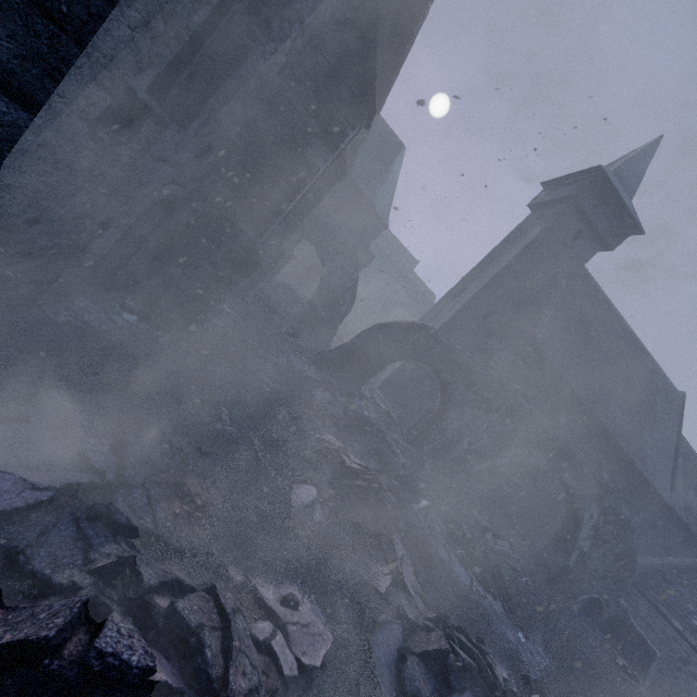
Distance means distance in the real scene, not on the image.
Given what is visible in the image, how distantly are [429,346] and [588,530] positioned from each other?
10.1m

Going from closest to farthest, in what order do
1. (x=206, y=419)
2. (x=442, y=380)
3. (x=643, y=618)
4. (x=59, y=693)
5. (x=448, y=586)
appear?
(x=59, y=693)
(x=206, y=419)
(x=448, y=586)
(x=442, y=380)
(x=643, y=618)

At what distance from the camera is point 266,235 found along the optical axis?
5898mm

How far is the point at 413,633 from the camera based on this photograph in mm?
4551

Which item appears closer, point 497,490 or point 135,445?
point 135,445

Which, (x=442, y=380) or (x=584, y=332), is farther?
(x=584, y=332)

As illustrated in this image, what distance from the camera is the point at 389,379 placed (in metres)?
18.8

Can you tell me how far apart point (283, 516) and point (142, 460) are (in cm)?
186

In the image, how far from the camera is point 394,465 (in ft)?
28.0

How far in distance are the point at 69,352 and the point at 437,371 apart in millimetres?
10634

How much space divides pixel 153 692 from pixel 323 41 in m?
7.12

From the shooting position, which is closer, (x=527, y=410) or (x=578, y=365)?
(x=527, y=410)

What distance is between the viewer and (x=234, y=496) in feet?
13.0

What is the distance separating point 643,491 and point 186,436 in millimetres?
24524

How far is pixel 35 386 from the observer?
3305 mm

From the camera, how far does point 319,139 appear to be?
5414mm

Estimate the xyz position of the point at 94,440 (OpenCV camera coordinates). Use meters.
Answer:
(-2.33, 0.84, 3.20)

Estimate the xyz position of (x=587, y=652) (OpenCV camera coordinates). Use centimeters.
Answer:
(715, 910, 1042)

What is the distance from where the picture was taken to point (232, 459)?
4.35m

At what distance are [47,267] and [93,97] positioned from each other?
218cm

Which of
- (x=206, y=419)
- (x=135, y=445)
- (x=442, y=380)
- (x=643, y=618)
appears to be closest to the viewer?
(x=135, y=445)

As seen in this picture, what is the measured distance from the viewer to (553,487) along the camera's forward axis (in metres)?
18.6

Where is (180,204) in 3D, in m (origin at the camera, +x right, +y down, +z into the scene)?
(-2.67, -2.29, 5.53)
